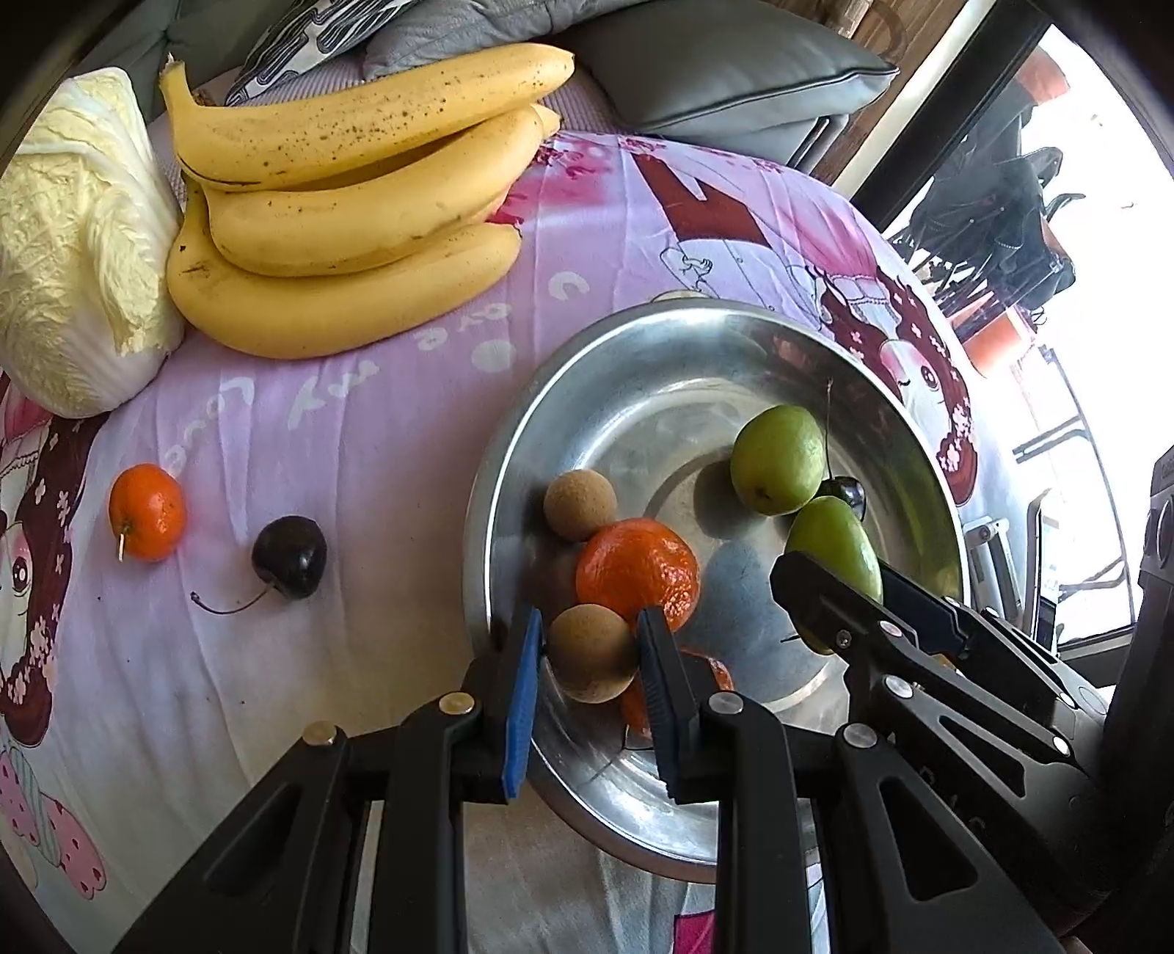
Operator: I need to know which of the pink cartoon-print cloth @ (x=381, y=425) and the tangerine @ (x=633, y=564) is farther from the camera.
Robot: The pink cartoon-print cloth.
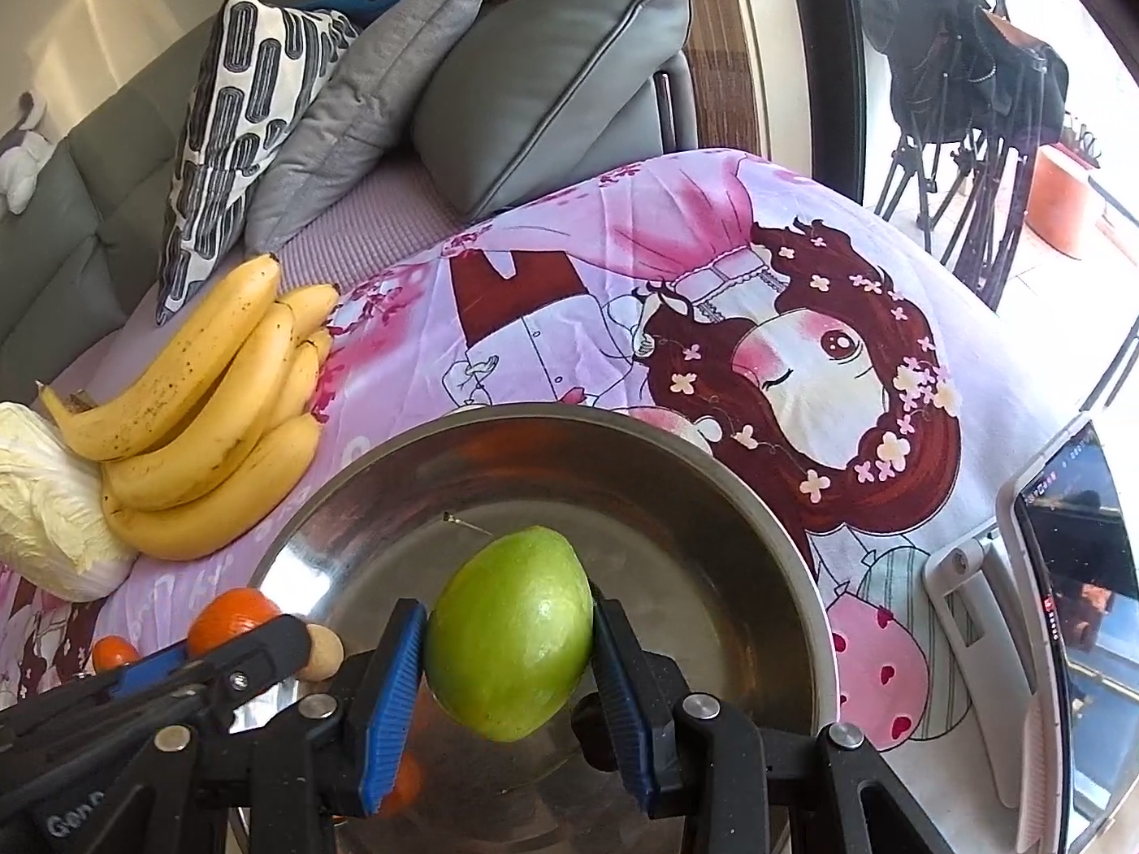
Operator: I need to know which of the steel bowl and the green oval fruit is farther from the camera.
Robot: The steel bowl.
